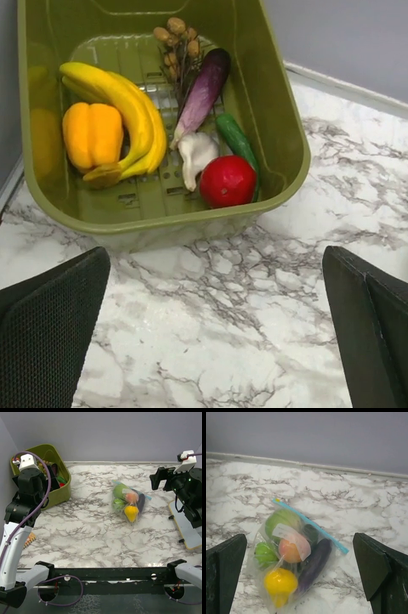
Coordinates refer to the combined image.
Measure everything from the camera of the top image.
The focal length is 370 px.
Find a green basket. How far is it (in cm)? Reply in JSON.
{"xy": [284, 161], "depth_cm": 43.5}
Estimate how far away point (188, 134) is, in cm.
50.6
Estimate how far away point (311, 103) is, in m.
0.625
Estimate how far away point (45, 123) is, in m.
0.389
